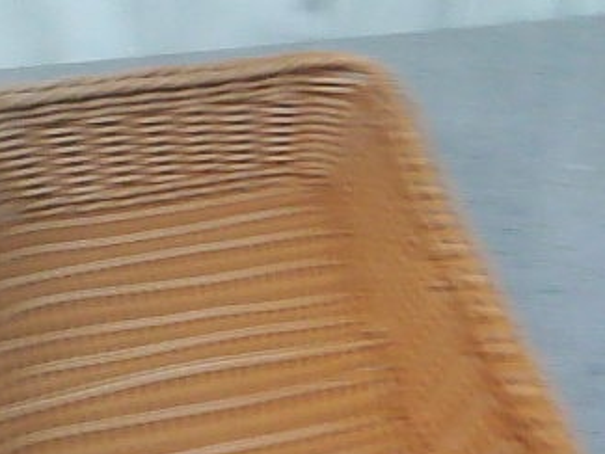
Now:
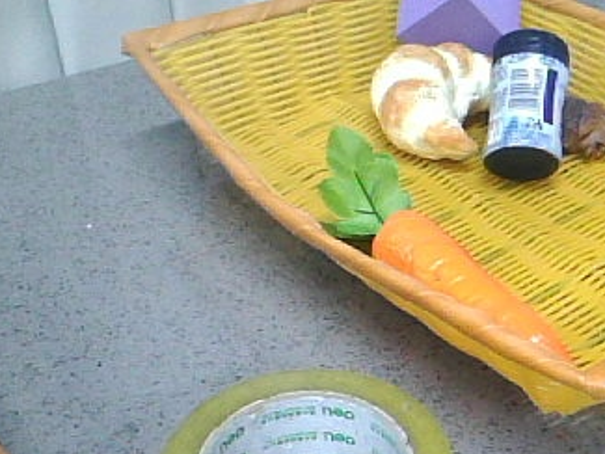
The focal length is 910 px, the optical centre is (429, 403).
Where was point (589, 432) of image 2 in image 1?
out of view
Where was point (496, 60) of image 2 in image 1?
out of view
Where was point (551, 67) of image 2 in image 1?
out of view
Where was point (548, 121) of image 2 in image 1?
out of view
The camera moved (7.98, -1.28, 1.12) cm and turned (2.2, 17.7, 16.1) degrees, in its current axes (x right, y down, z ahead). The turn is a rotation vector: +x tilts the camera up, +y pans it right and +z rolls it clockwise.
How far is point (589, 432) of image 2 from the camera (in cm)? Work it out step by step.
In image 1: out of view, so can't triangulate
Depth ≈ 42.7 cm
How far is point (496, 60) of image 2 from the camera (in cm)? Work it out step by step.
In image 1: out of view, so can't triangulate
Depth ≈ 56.0 cm
